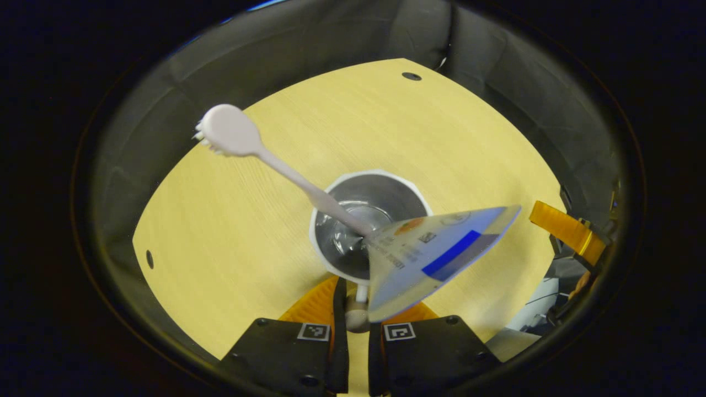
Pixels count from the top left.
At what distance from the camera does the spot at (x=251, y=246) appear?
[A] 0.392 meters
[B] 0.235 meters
[B] 0.235 meters
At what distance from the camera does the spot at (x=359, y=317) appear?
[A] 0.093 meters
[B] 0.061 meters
[A] 0.093 meters
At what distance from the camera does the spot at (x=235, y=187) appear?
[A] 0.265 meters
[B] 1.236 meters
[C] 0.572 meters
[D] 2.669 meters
[A] 0.265 meters
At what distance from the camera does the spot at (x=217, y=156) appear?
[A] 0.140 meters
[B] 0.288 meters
[B] 0.288 meters
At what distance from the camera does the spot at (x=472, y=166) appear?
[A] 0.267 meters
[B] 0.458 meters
[A] 0.267 meters
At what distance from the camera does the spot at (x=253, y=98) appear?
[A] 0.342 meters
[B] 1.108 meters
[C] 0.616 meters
[A] 0.342 meters
